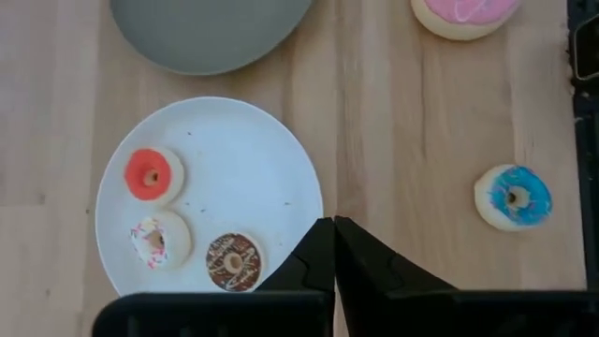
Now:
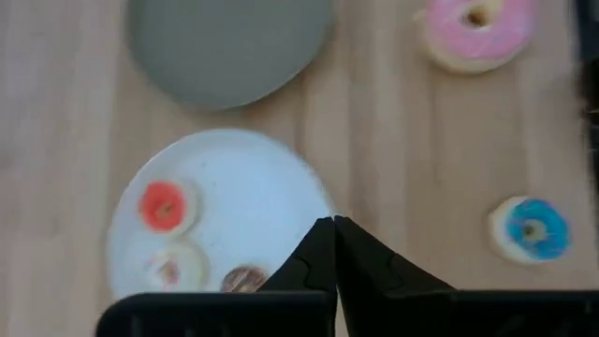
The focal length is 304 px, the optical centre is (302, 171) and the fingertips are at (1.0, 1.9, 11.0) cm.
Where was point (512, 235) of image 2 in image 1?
[497, 202]
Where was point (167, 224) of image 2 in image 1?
[153, 192]
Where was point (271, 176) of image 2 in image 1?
[258, 145]
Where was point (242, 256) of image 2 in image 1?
[229, 223]
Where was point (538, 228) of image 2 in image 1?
[522, 196]
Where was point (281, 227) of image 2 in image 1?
[267, 195]
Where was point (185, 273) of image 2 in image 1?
[172, 241]
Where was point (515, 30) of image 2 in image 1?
out of view
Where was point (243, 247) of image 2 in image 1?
[230, 214]
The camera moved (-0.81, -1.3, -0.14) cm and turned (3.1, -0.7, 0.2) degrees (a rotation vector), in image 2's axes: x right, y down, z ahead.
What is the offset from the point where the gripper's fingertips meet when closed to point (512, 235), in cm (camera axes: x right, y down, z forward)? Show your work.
Same point in image 1: (497, 202)
Lens distortion: small
Corrected for the turn = (497, 202) rotated by (-3.1, 0.7, -0.2) degrees = (504, 218)
Shift in y = 218 - 235 = -17 px
Pixels from centre = 218 - 171 = 47 px
Depth = (focal length * move down - pixels from centre * move ahead) / shift = (304 * (-1.3) - 47 * (-0.14)) / (-17) = (-395.2 - (-6.58)) / (-17) = -388.62 / (-17) = 22.9 cm
Right of the camera ≈ 16.1 cm
Down from the camera ≈ 4.8 cm
From the fingertips = (right, down, depth) - fingertips = (16.1, 4.8, 22.9) - (1.0, 1.9, 11.0) = (15.1, 2.9, 11.9) cm
Is that point where the fingertips would close? no
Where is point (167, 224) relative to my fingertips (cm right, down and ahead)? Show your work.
Same point in image 1: (153, 192)
Lens distortion: small
Corrected for the turn = (153, 192) rotated by (-3.1, 0.7, -0.2) degrees = (157, 209)
Shift in y = 209 - 224 = -15 px
Pixels from centre = 209 - 171 = 38 px
Depth = (focal length * move down - pixels from centre * move ahead) / shift = (304 * (-1.3) - 38 * (-0.14)) / (-15) = (-395.2 - (-5.32)) / (-15) = -389.88 / (-15) = 26.0 cm
Right of the camera = (x - centre x) * depth / focal length = (167 - 302) * 26.0 / 304 = -11.5 cm
Down from the camera = (y - centre y) * depth / focal length = (224 - 171) * 26.0 / 304 = 4.5 cm
From the fingertips = (right, down, depth) - fingertips = (-11.5, 4.5, 26.0) - (1.0, 1.9, 11.0) = (-12.5, 2.6, 15.0) cm
Is that point where the fingertips would close? no
